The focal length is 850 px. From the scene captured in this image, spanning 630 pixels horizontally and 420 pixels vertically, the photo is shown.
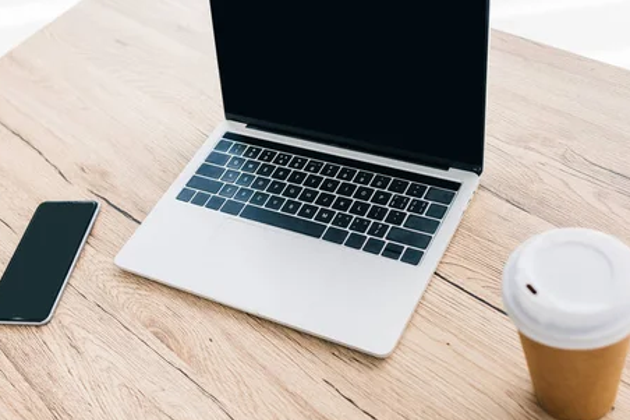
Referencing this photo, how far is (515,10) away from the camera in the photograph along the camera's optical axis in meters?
2.26

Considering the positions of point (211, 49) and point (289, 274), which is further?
point (211, 49)

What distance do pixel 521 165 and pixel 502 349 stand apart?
0.26m

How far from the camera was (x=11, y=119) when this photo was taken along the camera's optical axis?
1.17m

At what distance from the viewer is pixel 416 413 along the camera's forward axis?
2.52ft

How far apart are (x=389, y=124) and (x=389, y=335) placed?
25cm

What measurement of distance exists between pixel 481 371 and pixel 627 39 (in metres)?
1.56

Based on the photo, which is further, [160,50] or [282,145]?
[160,50]

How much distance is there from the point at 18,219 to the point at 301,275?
0.38m

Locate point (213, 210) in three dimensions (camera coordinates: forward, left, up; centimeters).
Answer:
(97, 12, 0)

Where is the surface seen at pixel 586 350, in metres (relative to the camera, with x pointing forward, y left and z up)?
(0.63, -0.20, -0.10)

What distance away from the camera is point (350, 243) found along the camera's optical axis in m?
0.89

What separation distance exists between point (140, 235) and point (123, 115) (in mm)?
256

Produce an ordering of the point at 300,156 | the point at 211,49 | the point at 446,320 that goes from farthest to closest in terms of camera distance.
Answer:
the point at 211,49 → the point at 300,156 → the point at 446,320

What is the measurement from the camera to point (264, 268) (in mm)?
897

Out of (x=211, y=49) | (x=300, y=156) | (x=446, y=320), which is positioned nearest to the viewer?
(x=446, y=320)

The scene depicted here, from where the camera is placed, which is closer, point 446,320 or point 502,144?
point 446,320

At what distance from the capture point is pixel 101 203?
3.37 feet

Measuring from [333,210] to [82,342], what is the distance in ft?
0.98

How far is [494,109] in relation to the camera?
1049mm

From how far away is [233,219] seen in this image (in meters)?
0.95

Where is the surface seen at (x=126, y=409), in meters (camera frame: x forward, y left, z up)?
(0.81, 0.18, -0.19)

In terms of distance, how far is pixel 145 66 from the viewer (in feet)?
3.99
